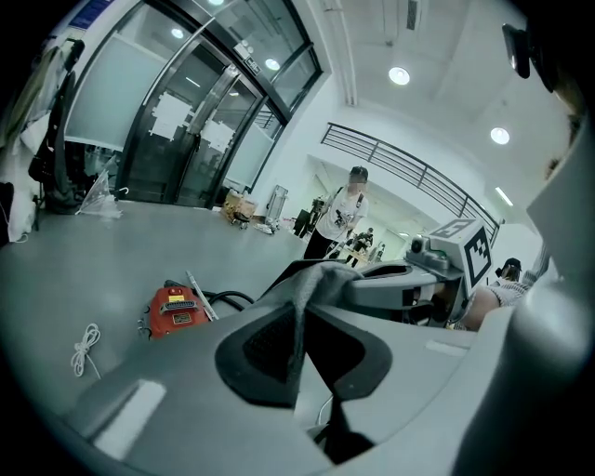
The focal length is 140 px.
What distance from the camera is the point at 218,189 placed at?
2463 millimetres

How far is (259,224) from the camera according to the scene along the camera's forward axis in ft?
10.40

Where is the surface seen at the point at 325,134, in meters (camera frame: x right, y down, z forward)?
(0.934, -3.220, 3.804)

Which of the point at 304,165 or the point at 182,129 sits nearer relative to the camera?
the point at 182,129

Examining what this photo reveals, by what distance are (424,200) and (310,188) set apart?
4.30 meters

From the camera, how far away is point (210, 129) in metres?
1.71

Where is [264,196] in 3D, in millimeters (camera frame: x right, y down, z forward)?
(-795, -1003, 3410)

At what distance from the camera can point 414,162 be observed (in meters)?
2.93

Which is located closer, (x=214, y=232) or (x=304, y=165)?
(x=214, y=232)

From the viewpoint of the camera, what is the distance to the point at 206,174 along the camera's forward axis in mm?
2148

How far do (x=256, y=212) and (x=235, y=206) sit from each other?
2.979 ft

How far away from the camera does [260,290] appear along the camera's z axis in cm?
136.3

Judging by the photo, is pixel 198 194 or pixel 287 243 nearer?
pixel 198 194

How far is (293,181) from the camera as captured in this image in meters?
4.14

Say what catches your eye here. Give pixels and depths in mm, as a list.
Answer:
- vacuum cleaner (176, 309): 392 mm

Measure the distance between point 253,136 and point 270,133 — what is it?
0.59 meters

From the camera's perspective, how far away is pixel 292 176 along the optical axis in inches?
154.63

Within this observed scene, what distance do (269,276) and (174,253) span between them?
3.513 feet
